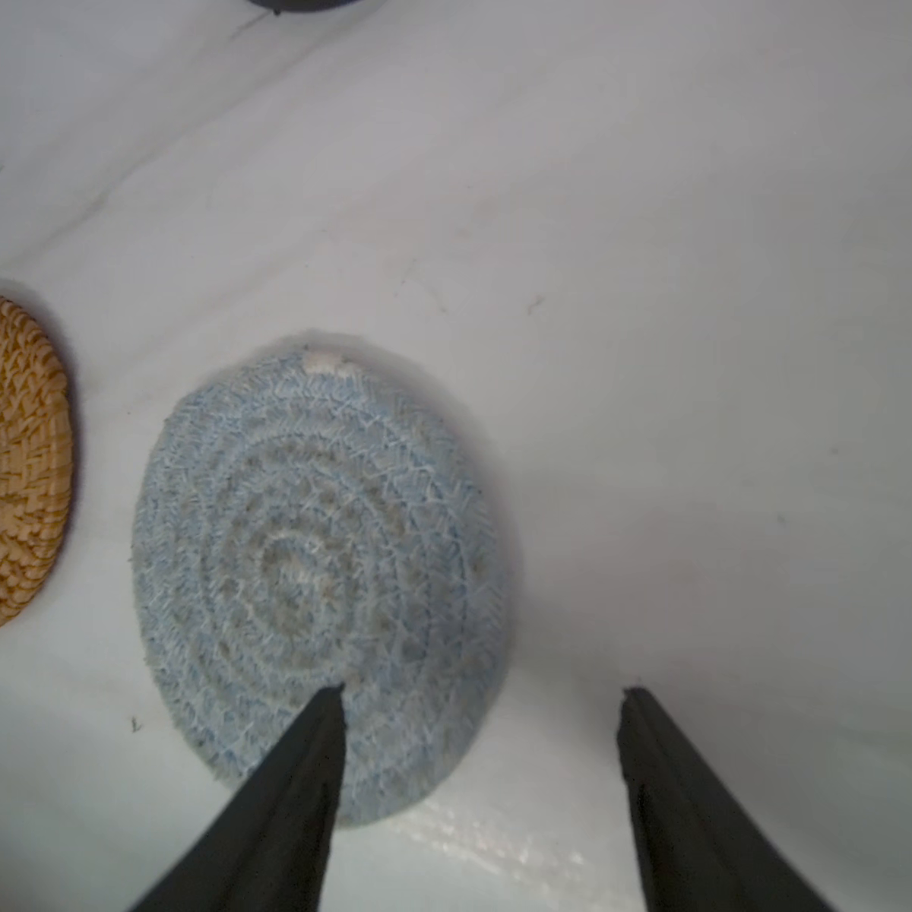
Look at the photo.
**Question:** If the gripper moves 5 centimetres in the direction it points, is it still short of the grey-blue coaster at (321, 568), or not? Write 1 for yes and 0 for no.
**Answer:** 0

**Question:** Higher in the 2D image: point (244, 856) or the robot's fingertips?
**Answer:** The robot's fingertips.

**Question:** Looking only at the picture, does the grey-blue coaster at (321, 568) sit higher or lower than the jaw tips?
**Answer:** Higher.

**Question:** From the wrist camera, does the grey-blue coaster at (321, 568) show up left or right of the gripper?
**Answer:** Left.

